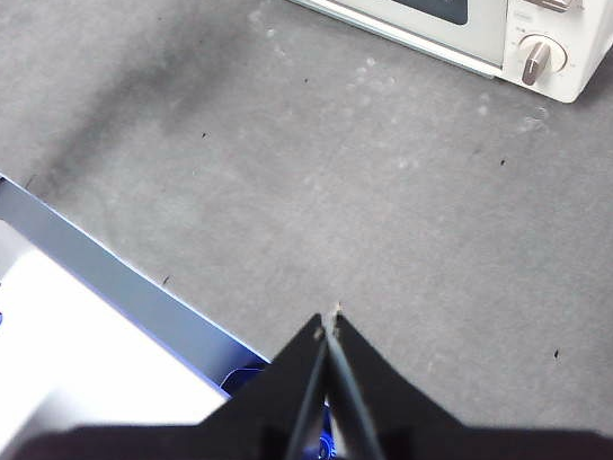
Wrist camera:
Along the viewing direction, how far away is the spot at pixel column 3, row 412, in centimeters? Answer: 50.0
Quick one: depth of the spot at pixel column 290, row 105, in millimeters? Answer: 533
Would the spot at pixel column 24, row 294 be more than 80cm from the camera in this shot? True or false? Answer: False
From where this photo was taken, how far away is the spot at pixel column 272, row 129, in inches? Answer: 20.8
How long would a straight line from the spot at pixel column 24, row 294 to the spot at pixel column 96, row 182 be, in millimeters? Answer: 137
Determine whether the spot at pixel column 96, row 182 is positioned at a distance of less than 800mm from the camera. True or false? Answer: True
